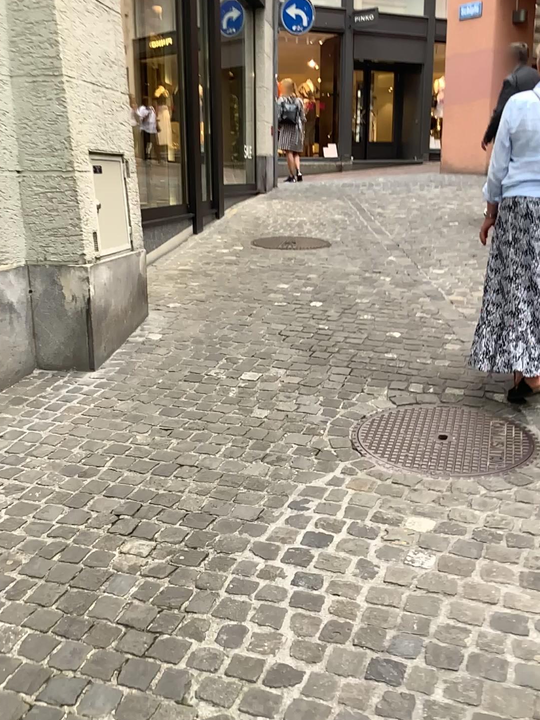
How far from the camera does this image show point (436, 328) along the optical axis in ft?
15.2

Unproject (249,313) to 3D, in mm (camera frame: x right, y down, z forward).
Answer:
(-127, -284, 4907)

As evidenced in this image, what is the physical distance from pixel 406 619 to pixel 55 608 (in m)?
0.96

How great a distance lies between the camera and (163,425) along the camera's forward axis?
3.37m

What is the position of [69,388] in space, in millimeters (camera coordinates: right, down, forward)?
(-961, 137, 3814)

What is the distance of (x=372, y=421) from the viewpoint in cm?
335

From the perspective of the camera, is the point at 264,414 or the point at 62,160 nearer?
the point at 264,414

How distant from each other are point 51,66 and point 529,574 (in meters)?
3.11

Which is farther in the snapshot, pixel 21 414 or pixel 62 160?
pixel 62 160

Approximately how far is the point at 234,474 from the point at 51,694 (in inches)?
46.6

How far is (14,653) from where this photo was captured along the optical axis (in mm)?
2020

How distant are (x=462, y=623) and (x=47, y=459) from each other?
1732 millimetres

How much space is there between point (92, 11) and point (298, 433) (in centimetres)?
248

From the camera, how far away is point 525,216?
3394mm

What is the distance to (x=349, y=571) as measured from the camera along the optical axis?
7.60 feet

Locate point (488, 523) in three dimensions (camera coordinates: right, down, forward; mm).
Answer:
(700, 523, 2551)

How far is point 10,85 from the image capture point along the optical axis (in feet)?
12.0

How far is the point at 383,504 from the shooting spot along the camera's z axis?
2683 mm

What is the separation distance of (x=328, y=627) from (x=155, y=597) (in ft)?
1.64

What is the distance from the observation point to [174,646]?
2040mm
